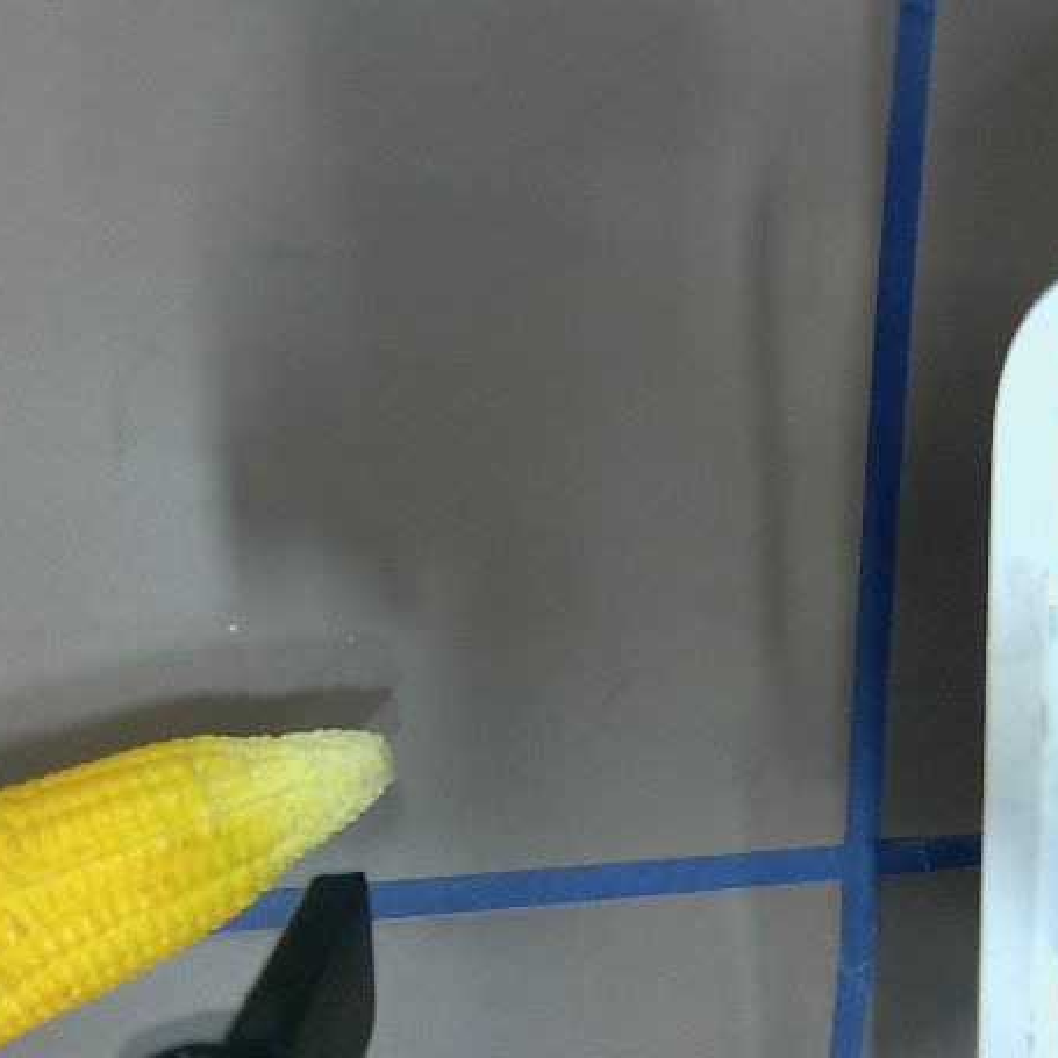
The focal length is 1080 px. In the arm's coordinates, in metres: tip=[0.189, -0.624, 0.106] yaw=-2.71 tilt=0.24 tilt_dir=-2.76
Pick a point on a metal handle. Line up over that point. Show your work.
Metal handle: pixel (1045, 638)
Spot straight below the gripper: (555, 681)
Error right in the picture ≈ 0.035 m
Error up in the picture ≈ 0.043 m
Picture right, in the arm's axes = (cos(yaw), sin(yaw)) = (cos(-2.71), sin(-2.71)) = (-0.908, -0.418)
Picture up, in the arm's axes = (-sin(yaw), cos(yaw)) = (0.418, -0.908)
Move = error right · picture right + error up · picture up = 0.035 · (-0.908, -0.418) + 0.043 · (0.418, -0.908) = (-0.014, -0.054) m
New position = tip + move = (0.189, -0.624) + (-0.014, -0.054) = (0.175, -0.678) m
Distance to move = √((-0.014)² + (-0.054)²) = 0.056 m
Already lined up (within 0.02 m)? 0.056 ≥ 0.02, so no
